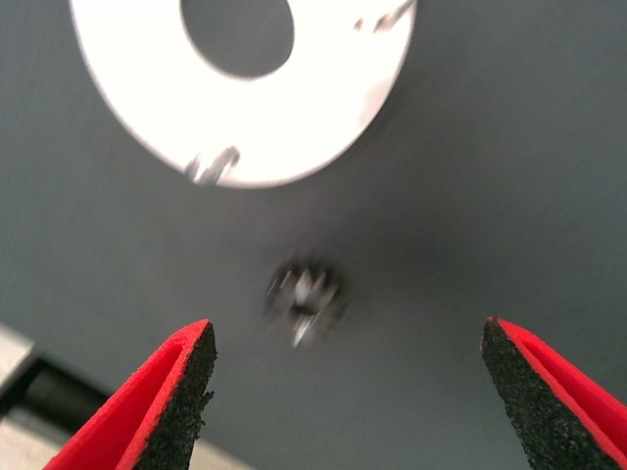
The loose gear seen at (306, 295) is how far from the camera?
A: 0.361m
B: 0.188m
B
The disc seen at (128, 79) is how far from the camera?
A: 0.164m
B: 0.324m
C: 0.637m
A
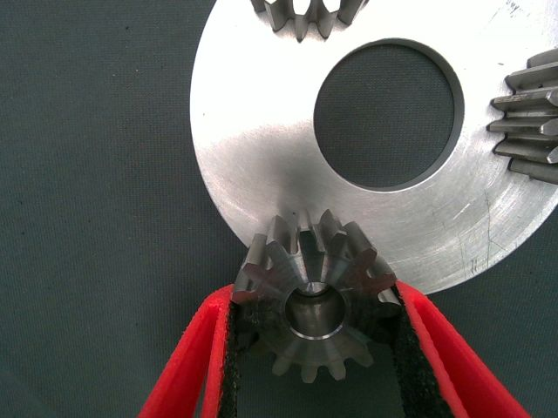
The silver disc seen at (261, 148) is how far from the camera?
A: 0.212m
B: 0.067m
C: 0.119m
C
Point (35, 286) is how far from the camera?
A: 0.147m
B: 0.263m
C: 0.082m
A
